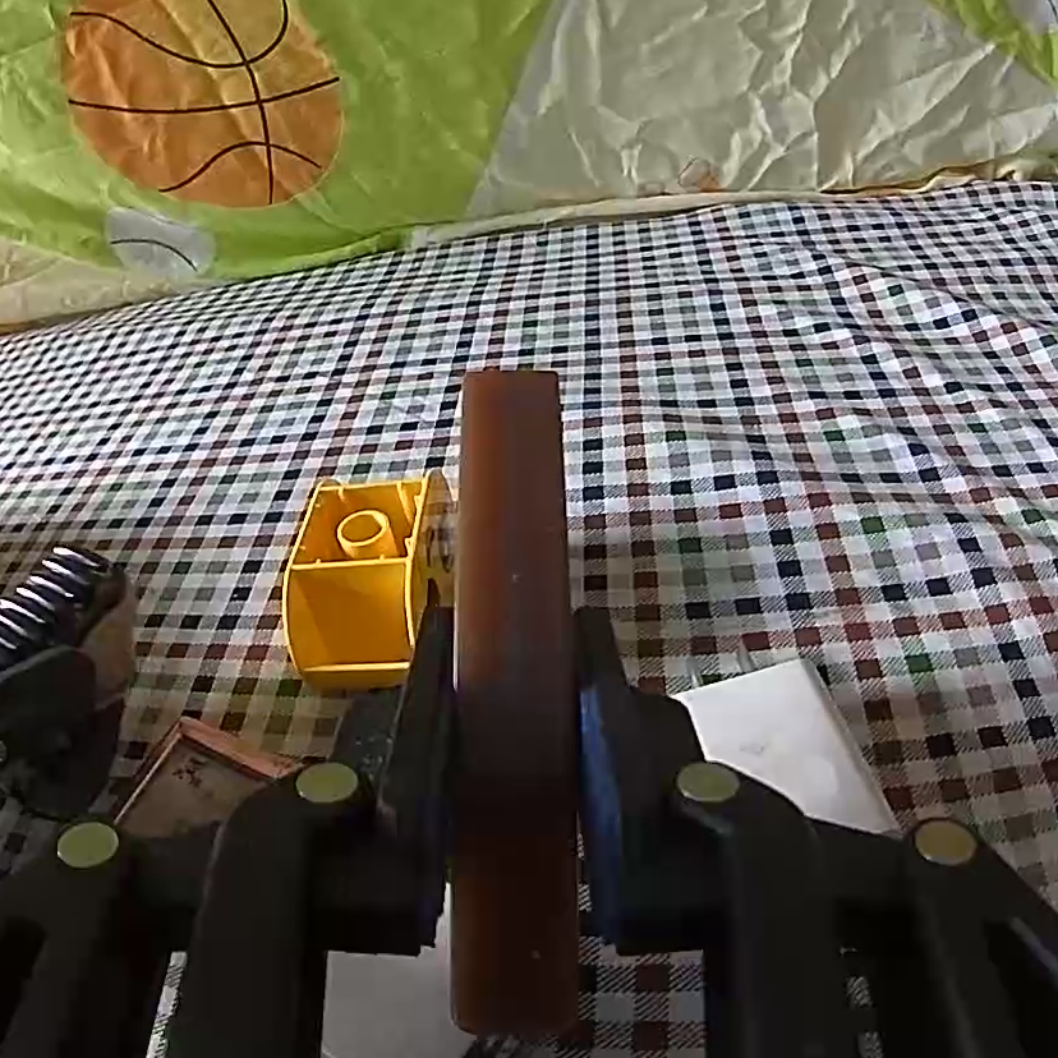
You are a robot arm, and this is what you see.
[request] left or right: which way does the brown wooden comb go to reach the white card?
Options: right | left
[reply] right
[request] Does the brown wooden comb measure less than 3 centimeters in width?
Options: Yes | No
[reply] Yes
